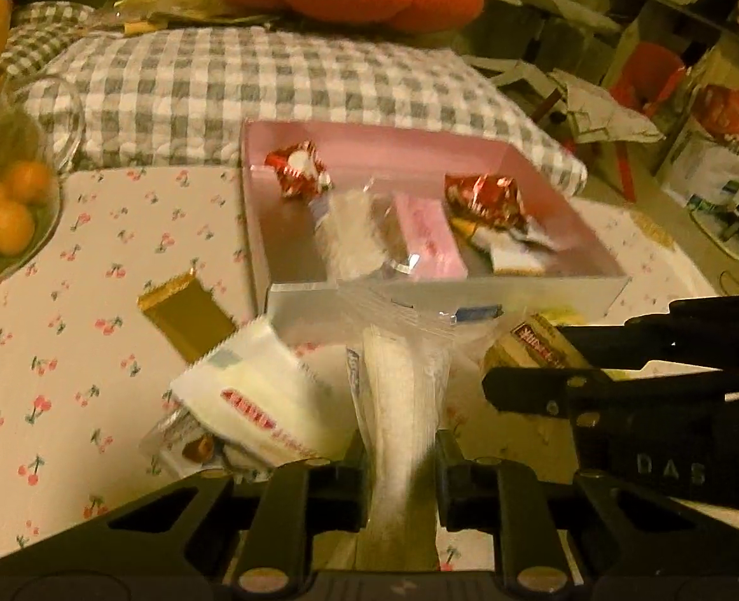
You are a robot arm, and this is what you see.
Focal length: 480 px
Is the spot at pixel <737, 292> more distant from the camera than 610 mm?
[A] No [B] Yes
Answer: B
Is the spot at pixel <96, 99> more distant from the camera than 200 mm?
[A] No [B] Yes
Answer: B
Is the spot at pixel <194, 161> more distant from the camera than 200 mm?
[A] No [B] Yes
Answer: B
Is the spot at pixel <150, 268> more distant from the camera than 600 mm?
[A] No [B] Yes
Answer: A
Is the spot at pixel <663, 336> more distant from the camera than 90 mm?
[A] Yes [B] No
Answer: A
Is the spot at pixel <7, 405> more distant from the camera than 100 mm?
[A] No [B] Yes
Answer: B
